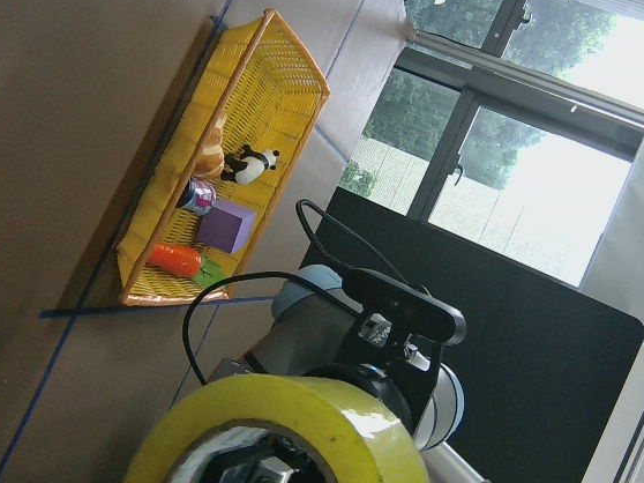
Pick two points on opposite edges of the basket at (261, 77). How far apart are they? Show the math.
True span ≈ 40.2 cm
Edge pixels: (156, 304), (292, 31)
Span in pixels = √((292 - 156)² + (304 - 31)²) = 305 px
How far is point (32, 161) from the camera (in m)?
0.502
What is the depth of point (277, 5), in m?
0.796
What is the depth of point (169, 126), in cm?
67.5
